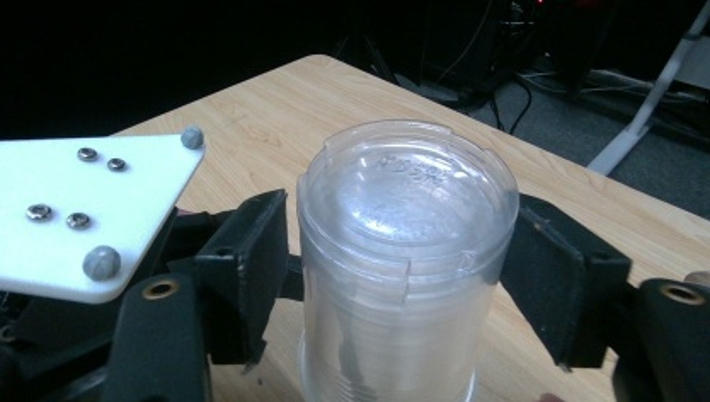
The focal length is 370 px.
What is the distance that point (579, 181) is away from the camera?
0.365 m

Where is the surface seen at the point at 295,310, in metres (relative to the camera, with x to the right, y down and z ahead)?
(-0.043, 0.080, 0.268)

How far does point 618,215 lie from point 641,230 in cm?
2.1

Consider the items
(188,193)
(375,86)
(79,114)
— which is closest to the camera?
(188,193)

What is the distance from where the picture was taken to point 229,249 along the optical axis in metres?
0.071

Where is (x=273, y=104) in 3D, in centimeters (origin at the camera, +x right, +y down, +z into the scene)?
(-10.5, -12.4, 47.5)

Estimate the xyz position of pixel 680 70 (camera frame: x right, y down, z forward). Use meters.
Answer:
(1.089, -0.437, 1.230)

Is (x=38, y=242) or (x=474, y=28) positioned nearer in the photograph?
(x=38, y=242)

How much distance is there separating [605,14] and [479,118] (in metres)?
0.533

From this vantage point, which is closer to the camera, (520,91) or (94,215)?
(94,215)

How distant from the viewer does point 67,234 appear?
8.8 centimetres

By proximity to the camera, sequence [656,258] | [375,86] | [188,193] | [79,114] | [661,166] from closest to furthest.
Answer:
[656,258] < [188,193] < [375,86] < [79,114] < [661,166]

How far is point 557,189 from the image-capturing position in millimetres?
357

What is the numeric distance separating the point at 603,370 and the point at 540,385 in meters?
0.044

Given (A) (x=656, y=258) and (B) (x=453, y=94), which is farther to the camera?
(B) (x=453, y=94)

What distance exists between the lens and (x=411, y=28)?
1447 mm

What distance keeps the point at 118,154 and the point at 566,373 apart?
0.271 m

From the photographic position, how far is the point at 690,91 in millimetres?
1583

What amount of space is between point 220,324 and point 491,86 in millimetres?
1673

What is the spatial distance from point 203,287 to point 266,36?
129.8 cm

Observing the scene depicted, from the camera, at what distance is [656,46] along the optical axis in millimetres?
1579

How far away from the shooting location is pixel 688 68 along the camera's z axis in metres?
1.213

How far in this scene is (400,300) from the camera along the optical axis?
0.306 ft
